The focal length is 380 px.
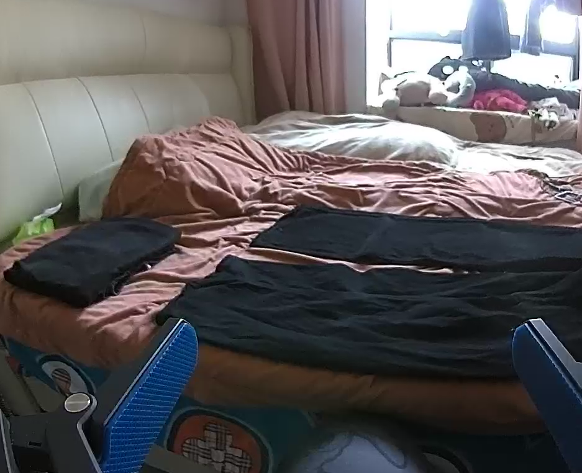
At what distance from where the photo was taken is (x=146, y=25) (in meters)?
1.18

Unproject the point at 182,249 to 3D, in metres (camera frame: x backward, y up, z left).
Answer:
(-0.714, -0.028, 0.209)

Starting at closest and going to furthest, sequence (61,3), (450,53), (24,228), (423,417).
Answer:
(423,417)
(24,228)
(61,3)
(450,53)

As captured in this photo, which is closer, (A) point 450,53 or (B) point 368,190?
(B) point 368,190

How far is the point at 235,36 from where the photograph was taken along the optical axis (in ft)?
5.82

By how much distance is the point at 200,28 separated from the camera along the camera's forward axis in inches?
59.69

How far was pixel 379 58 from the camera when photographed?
1955 millimetres

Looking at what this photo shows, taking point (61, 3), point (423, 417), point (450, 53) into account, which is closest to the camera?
point (423, 417)

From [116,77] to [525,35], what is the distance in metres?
2.12

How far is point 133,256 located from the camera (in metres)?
0.62

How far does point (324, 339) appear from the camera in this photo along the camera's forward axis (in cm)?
41.4

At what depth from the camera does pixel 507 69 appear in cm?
186.2

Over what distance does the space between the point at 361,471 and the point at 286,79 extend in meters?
1.90

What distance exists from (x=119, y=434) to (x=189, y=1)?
69.60 inches

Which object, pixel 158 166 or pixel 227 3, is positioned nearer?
pixel 158 166

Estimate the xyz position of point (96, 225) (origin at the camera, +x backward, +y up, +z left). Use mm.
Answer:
(-748, 17, 423)

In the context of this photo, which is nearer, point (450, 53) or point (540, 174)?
point (540, 174)

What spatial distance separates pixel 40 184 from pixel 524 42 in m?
2.39

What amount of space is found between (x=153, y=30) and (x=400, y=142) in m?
1.04

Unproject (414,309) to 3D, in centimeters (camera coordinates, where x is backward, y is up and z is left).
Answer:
(-46.7, -9.6, -15.7)

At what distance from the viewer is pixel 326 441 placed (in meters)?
0.33

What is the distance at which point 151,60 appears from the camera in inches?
49.21

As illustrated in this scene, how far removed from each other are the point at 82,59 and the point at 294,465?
1138 mm
